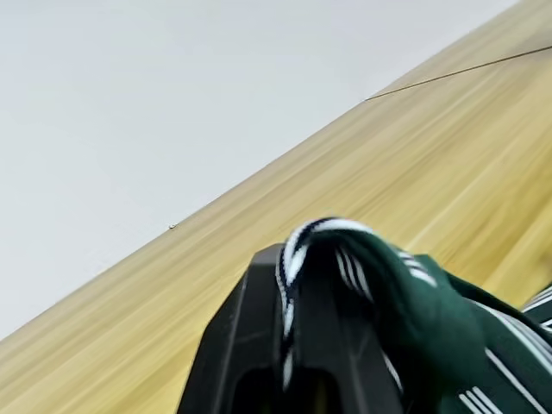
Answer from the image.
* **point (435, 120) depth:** 0.50 m
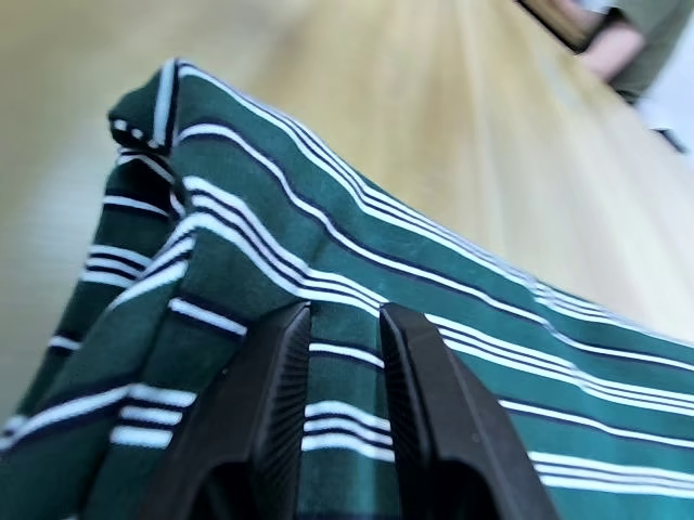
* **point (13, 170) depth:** 0.09 m
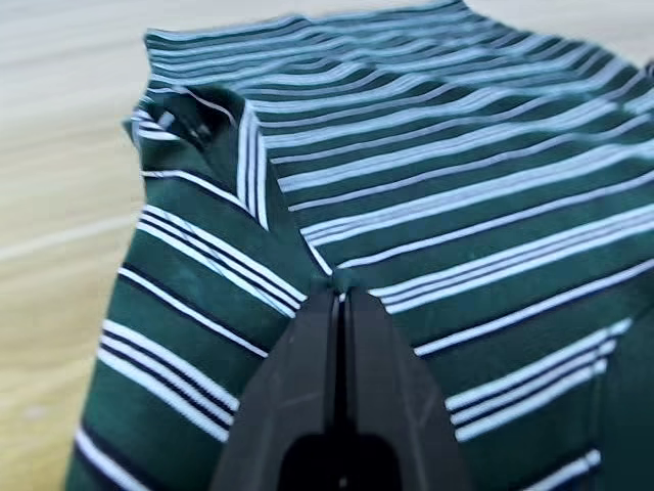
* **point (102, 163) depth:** 0.16 m
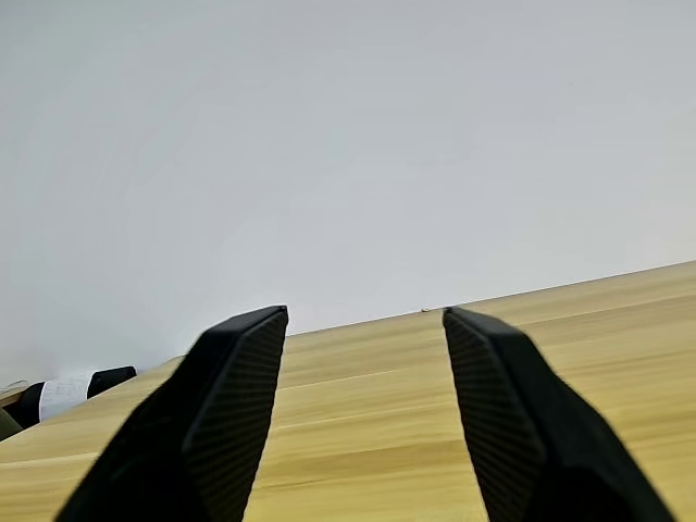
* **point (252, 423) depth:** 0.08 m
